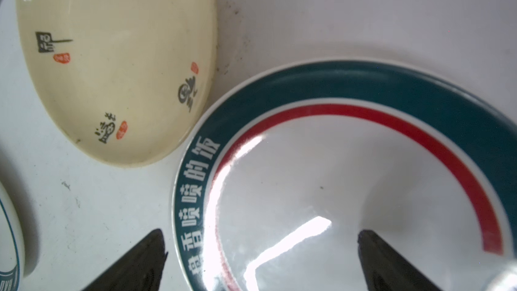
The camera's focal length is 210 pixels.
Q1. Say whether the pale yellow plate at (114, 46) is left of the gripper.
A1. Yes

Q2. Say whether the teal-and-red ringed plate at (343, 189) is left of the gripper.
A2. No

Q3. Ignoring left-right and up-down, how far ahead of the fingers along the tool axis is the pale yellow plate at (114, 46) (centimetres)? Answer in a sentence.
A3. Only counting the approach direction, the pale yellow plate at (114, 46) is forward of the fingertip plane by 8.4 centimetres.

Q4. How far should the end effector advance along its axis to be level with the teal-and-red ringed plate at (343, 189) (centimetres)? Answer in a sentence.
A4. Along the tool axis, the teal-and-red ringed plate at (343, 189) sits beyond the tool tip by 2.0 centimetres.

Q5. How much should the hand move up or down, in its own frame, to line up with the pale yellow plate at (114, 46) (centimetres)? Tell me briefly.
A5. It's 6.9 centimetres up in the gripper's frame.

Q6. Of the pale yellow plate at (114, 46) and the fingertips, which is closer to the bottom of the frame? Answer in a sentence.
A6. The fingertips are nearer the bottom of the frame than the pale yellow plate at (114, 46).

